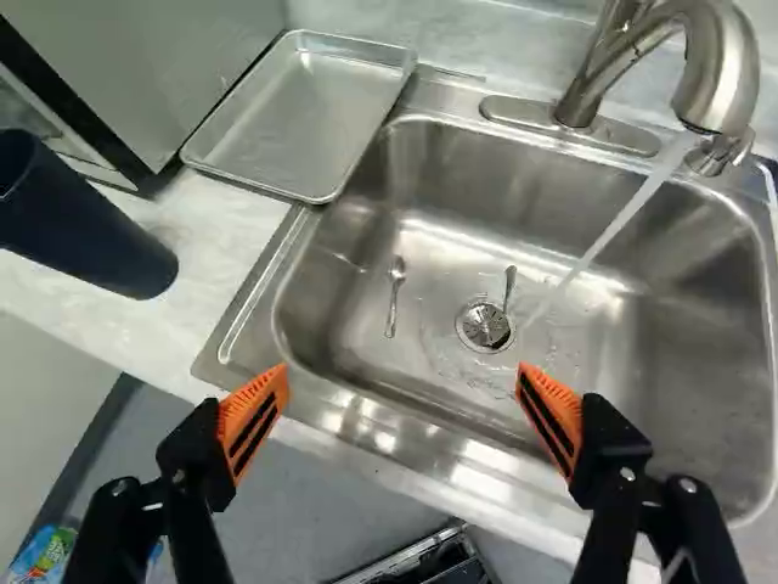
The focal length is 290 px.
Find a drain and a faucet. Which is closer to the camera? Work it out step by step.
Drain: pixel (481, 323), depth ≈ 54.4 cm
Faucet: pixel (714, 100), depth ≈ 18.3 cm
Compare the depths: 18.3 < 54.4
Closer to the camera: faucet
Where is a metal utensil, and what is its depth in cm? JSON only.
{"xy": [395, 273], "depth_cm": 56.1}
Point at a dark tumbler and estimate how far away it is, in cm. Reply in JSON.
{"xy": [119, 260], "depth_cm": 27.6}
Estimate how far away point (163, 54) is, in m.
0.317
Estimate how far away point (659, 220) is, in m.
0.435
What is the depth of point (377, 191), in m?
0.477
